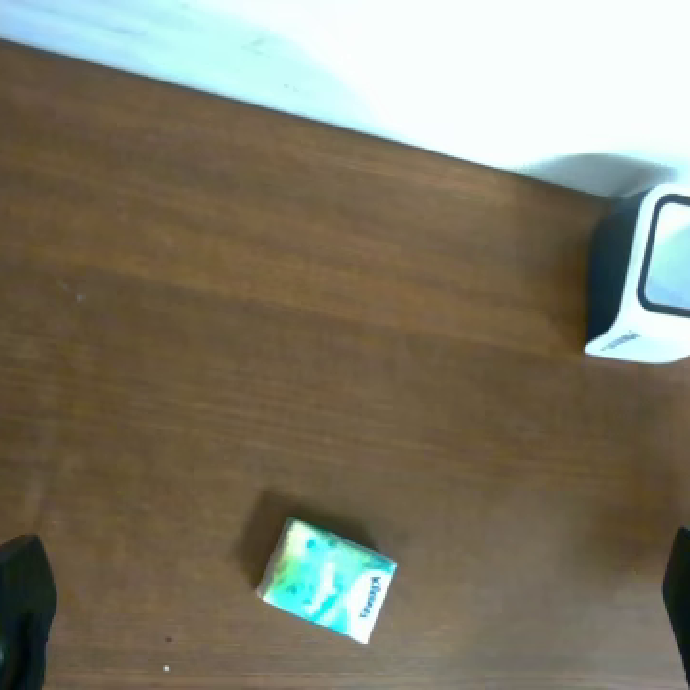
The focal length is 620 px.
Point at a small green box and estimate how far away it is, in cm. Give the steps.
Pixel: (326, 583)
Edge pixels: (272, 557), (382, 603)
Size in pixels = sqrt((382 - 272)^2 + (603 - 557)^2) = 119 px
Real size: about 7.5 cm
Distance from the camera = focal length * real size / size in pixels = 620 * 7.5 / 119 = 39.1 cm
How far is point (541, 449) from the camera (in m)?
0.480
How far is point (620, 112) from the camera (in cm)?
43.0
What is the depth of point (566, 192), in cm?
53.4
